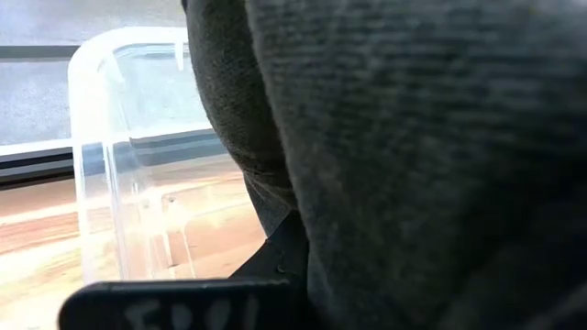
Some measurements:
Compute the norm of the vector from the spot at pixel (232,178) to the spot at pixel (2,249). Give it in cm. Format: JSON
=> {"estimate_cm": 17.3}
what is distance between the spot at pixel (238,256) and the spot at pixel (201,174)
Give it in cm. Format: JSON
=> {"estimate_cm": 8.4}
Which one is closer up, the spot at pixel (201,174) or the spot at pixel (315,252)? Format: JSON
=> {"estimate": "spot at pixel (315,252)"}
